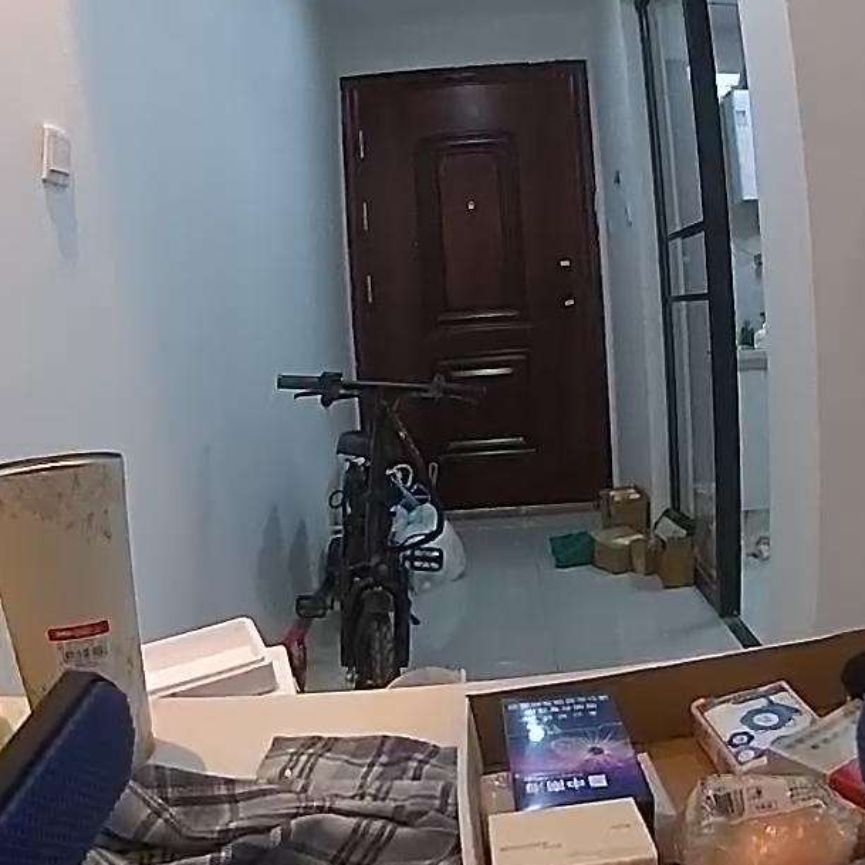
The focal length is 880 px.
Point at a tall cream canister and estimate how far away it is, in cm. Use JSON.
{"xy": [64, 587], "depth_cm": 39.5}
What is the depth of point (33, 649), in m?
0.40
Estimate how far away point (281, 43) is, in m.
2.86
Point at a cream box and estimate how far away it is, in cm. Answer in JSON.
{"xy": [571, 858], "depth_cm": 25.0}
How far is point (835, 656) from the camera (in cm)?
41.9
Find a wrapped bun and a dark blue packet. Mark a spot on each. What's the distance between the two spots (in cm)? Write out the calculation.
Wrapped bun: pixel (760, 835), depth ~ 25.8 cm
Dark blue packet: pixel (571, 743), depth ~ 34.2 cm
Gap across the image ~ 5.7 cm
Depth gap = 34.2 - 25.8 = 8.4 cm
Straight-line distance = sqrt(gap across the image**2 + depth gap**2) = sqrt(5.7**2 + 8.4**2) = 10.2 cm
